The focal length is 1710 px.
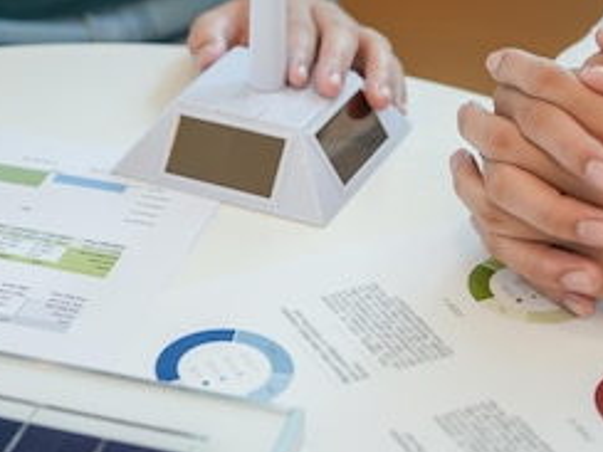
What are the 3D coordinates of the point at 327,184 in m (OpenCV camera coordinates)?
(0.01, -0.02, 0.95)

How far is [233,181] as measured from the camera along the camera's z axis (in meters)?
0.96

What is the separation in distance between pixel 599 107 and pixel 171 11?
62 cm

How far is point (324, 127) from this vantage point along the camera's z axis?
3.16 feet

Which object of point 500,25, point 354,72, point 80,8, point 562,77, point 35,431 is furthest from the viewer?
point 500,25

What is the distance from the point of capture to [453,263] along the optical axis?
0.91 m

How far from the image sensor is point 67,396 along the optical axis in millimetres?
748

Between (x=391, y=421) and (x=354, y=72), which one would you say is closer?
(x=391, y=421)

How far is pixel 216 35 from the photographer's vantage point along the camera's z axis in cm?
107

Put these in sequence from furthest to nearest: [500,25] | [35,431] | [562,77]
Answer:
[500,25], [562,77], [35,431]

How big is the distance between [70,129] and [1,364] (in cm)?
29

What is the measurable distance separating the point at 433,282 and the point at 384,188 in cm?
10

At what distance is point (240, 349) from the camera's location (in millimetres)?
824

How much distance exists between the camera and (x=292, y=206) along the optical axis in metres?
0.94

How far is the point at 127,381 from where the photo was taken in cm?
75

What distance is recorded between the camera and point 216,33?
1.07 meters

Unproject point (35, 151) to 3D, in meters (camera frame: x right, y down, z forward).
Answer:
(-0.16, -0.04, 1.00)

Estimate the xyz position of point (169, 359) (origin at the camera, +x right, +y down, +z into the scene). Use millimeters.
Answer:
(-62, 63, 812)

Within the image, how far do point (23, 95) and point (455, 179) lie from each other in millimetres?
314

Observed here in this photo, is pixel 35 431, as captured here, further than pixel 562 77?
No

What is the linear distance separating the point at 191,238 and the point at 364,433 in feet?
0.63

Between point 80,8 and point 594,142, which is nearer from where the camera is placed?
point 594,142

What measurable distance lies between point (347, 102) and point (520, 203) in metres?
0.17
